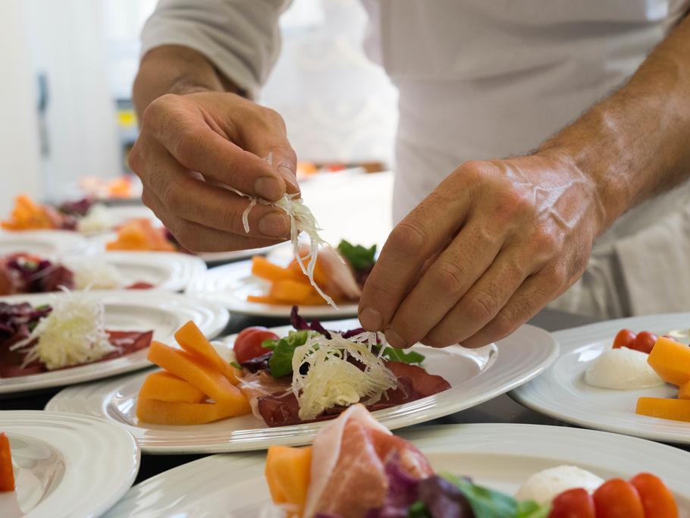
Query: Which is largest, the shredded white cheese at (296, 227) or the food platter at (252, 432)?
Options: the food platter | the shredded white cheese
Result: the food platter
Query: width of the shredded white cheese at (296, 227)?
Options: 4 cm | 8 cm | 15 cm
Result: 4 cm
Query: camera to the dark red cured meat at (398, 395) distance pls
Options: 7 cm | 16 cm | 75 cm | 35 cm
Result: 75 cm
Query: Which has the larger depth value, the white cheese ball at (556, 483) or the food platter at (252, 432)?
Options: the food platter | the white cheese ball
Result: the food platter
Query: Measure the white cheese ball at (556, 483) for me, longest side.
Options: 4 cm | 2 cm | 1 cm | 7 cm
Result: 4 cm
